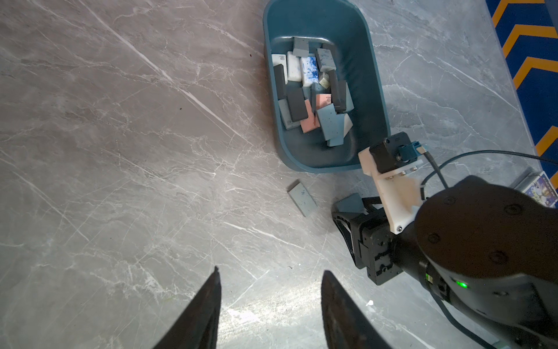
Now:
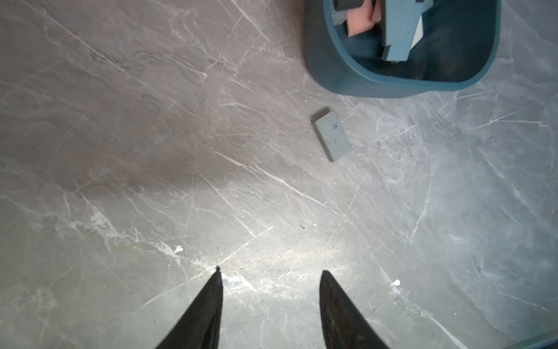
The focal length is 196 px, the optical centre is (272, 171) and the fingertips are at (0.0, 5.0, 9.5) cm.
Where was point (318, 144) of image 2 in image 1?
[294, 205]
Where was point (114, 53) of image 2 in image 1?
[159, 171]
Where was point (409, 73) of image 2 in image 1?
[349, 149]
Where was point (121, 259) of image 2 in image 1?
[165, 309]
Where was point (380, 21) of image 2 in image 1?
[319, 126]
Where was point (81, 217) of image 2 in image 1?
[139, 281]
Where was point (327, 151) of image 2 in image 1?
[300, 210]
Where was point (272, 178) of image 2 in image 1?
[264, 234]
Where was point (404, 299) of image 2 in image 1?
[380, 315]
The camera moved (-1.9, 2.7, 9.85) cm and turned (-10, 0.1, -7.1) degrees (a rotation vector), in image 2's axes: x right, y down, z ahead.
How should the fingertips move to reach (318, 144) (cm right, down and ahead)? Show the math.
Match in image 1: (294, 205)
Lens distortion: small, but non-square pixels can throw off triangulation
Depth by eye ~ 20.6 cm
Right of the camera = (x - centre x) * depth / focal length = (318 - 272) * 20.6 / 196 = 4.8 cm
Down from the camera = (y - centre y) * depth / focal length = (144 - 171) * 20.6 / 196 = -2.8 cm
From the fingertips = (right, down, depth) - fingertips = (4.8, -2.8, 20.6) - (0.0, 5.0, 9.5) = (4.8, -7.8, 11.1) cm
If I closed now, would that point be between the fingertips? no
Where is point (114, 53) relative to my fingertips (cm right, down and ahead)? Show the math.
Match in image 1: (159, 171)
Lens distortion: small, but non-square pixels can throw off triangulation
Depth by eye ~ 16.5 cm
Right of the camera ~ -13.4 cm
Down from the camera ~ -9.3 cm
From the fingertips = (right, down, depth) - fingertips = (-13.4, -9.3, 16.5) - (0.0, 5.0, 9.5) = (-13.4, -14.3, 7.0) cm
If I closed now, would that point be between the fingertips? no
